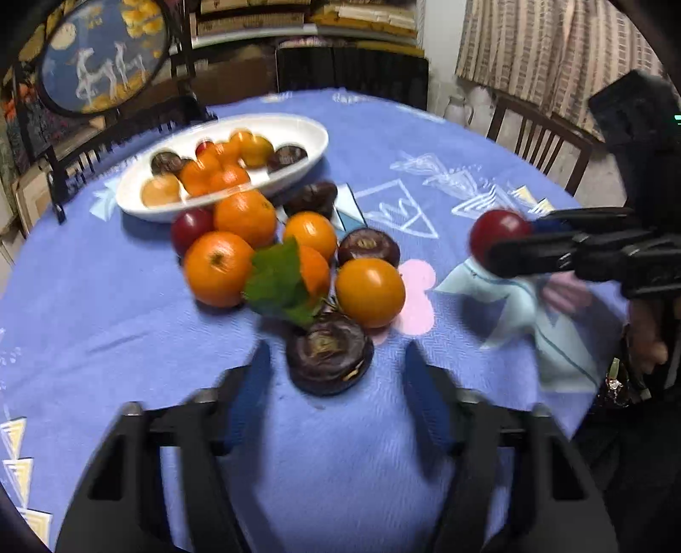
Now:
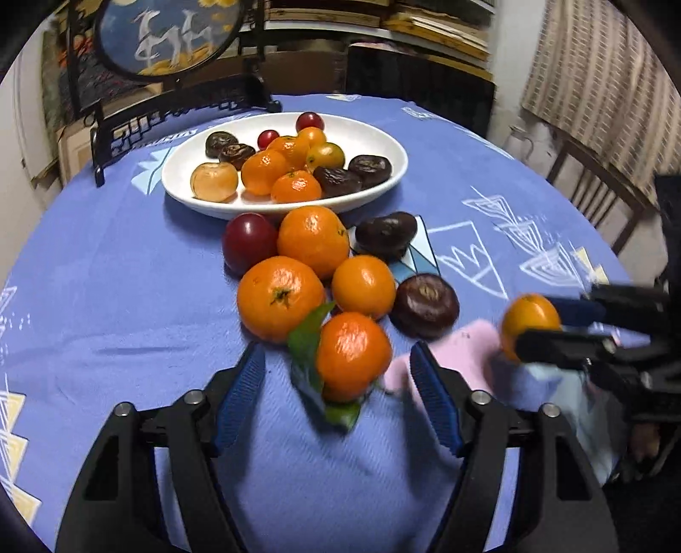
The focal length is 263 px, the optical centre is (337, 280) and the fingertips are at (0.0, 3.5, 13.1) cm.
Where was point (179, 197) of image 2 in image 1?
[133, 211]
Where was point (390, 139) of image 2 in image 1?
[311, 124]
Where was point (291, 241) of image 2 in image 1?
[223, 221]
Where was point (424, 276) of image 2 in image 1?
[357, 232]
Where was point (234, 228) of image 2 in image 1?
[179, 224]
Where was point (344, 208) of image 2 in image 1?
[273, 190]
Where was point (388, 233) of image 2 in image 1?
[309, 199]
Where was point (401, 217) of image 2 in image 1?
[321, 184]
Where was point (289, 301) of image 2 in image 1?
[224, 265]
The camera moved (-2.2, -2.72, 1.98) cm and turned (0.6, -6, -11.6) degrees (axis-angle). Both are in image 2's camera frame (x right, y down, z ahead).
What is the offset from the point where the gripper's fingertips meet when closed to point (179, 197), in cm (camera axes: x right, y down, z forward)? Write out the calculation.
Same point in image 1: (133, 211)
Lens distortion: too large to triangulate
Estimated depth: about 16.6 cm
Right of the camera: about -12.0 cm
Down from the camera: about -6.3 cm
From the fingertips = (right, down, depth) - fingertips = (-12.0, -6.3, 16.6) - (0.0, 3.5, 13.1) = (-12.0, -9.8, 3.5) cm
Between the fingers? no
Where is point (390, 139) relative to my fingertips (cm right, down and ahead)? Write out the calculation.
Same point in image 1: (311, 124)
Lens distortion: too large to triangulate
Estimated depth: about 27.5 cm
Right of the camera: about 6.3 cm
Down from the camera: about -16.8 cm
From the fingertips = (right, down, depth) - fingertips = (6.3, -16.8, 27.5) - (0.0, 3.5, 13.1) = (6.3, -20.3, 14.4) cm
Between the fingers? no
